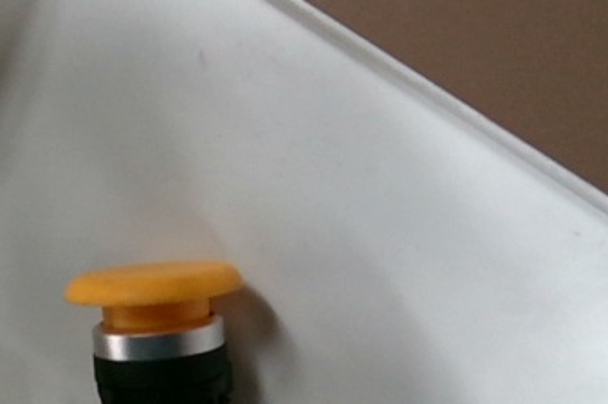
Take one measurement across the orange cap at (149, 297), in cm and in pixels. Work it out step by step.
Actual size ≈ 3.6 cm
Edges: (77, 303), (233, 291)
Apparent size = √((233 - 77)² + (303 - 291)²) = 156 px
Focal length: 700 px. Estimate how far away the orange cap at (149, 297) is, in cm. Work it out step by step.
Distance = focal length × actual size / apparent size = 700 × 3.6 / 156 = 16.2 cm
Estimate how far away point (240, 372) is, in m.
0.17
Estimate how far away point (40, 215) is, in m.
0.18
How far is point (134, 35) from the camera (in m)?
0.18
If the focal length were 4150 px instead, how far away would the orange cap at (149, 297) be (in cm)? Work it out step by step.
Distance = focal length × actual size / apparent size = 4150 × 3.6 / 156 = 95.8 cm
